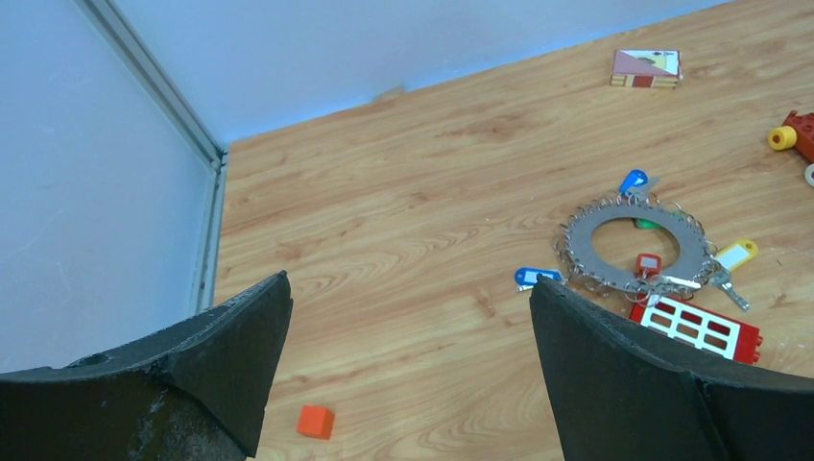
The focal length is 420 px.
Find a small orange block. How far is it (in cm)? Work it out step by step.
Location: (315, 426)
Edge pixels: (300, 418), (333, 425)
Apparent size = √((333 − 300)² + (425 − 418)²) = 34 px
Physical size ≈ 3.2 cm
Depth = focal length × physical size / apparent size = 420 × 3.2 / 34 = 39.5 cm
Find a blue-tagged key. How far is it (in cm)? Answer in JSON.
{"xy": [636, 178], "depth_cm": 50.7}
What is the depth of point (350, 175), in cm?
61.3
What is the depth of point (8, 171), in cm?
37.0
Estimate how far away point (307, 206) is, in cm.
59.2
